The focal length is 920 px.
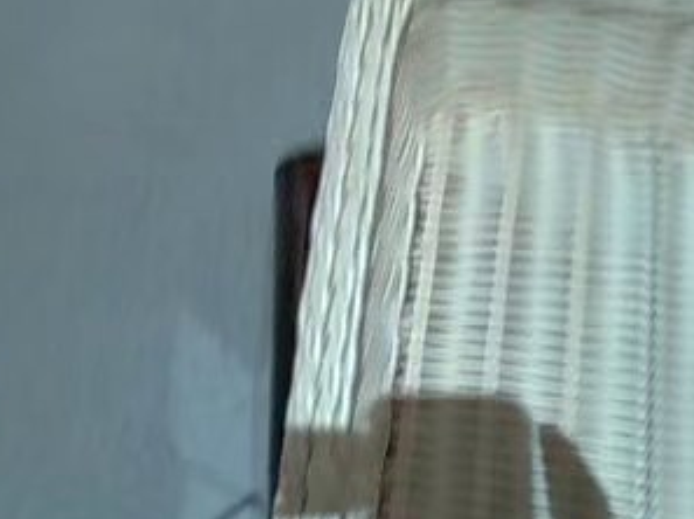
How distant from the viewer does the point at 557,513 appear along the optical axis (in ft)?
0.97

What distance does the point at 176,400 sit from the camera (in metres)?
0.68

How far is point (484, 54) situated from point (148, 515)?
18.61 inches

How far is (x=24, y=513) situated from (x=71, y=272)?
7.51 inches

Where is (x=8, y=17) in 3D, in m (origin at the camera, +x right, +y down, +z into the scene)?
(-0.305, -0.218, 0.806)

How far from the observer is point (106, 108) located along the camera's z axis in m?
0.77

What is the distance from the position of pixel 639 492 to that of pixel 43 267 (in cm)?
54.7

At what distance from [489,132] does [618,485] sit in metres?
0.12

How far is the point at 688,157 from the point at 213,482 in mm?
443

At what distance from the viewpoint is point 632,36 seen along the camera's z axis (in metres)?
0.30

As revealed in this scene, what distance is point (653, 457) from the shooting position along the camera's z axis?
304 millimetres

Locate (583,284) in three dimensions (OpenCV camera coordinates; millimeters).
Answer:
(79, 9, 321)

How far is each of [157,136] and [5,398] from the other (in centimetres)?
24.4

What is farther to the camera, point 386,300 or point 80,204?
point 80,204

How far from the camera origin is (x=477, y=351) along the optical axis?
0.31 metres

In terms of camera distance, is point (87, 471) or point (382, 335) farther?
point (87, 471)

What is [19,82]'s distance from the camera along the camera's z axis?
0.78 meters

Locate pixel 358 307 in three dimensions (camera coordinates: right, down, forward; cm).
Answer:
(0.3, 1.4, 25.8)

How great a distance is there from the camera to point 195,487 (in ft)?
2.16

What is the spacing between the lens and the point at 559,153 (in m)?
0.33
